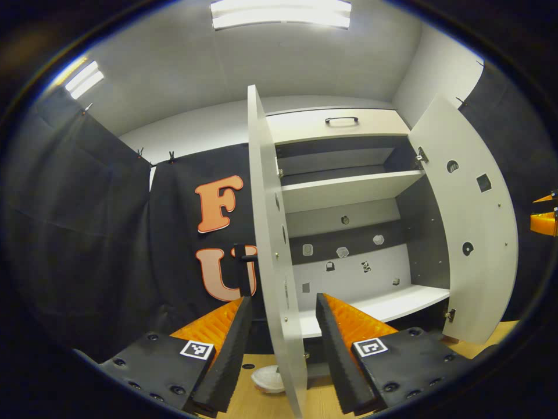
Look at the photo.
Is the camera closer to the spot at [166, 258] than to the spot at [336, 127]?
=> No.
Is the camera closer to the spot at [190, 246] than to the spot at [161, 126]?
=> Yes.
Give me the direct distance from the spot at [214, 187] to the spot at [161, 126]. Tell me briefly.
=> The distance is about 36.0 in.
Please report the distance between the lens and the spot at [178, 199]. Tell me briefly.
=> Roughly 25.8 in.
